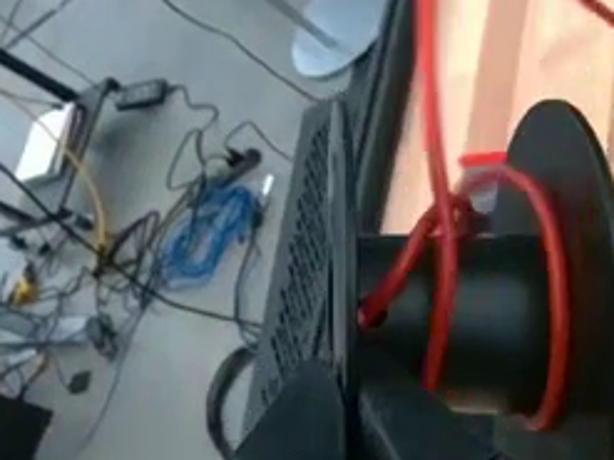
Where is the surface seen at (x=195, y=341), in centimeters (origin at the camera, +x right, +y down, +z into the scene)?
(-27.4, 27.3, 194.9)

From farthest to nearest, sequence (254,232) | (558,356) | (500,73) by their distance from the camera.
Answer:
(254,232) → (500,73) → (558,356)

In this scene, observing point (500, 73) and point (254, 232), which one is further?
point (254, 232)

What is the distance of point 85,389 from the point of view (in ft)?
7.377

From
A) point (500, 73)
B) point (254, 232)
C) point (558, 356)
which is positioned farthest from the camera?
point (254, 232)

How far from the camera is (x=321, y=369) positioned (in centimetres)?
9.7

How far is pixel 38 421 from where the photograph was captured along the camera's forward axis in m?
2.350

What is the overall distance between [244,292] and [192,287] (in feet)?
0.760

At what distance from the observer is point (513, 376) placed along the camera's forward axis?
0.378 ft

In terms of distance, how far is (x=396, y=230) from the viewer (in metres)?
0.468

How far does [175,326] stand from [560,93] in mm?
1717

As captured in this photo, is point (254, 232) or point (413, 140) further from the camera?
point (254, 232)

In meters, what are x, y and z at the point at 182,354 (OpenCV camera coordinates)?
(-0.306, 0.306, 1.959)

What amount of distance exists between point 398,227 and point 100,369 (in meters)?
1.921

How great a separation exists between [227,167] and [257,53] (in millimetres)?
388

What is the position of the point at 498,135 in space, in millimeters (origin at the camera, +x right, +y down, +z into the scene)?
(103, -51, 442)

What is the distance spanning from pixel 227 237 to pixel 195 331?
0.832ft

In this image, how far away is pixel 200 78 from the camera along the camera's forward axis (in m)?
2.534

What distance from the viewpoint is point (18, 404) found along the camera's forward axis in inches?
91.65

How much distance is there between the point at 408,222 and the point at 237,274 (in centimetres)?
148.4

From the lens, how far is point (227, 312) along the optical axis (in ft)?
6.210

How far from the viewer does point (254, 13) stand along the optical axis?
2.473 m

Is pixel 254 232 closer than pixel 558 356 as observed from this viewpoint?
No
